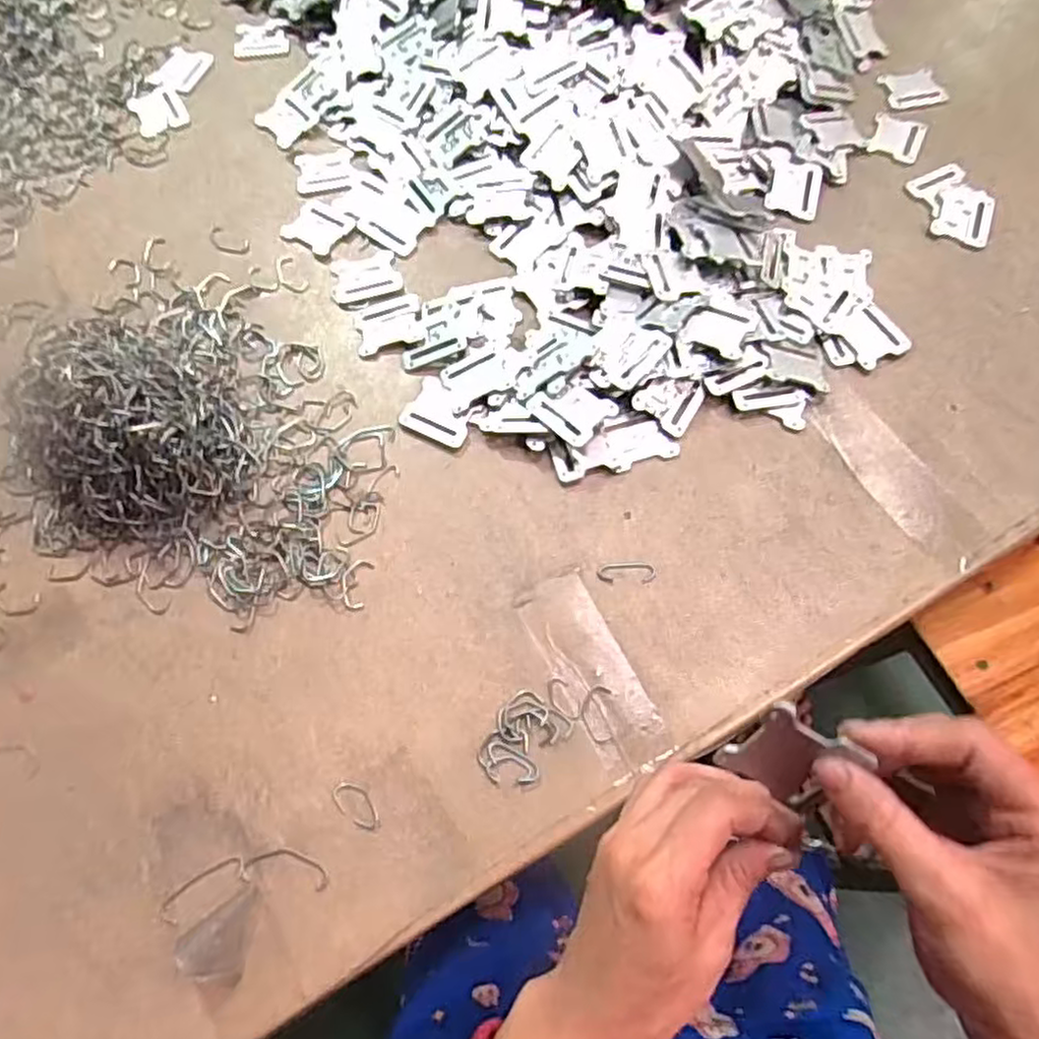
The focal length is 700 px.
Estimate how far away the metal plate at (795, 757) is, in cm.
27.6
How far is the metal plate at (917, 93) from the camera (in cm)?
61.8
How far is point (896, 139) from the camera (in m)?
0.596
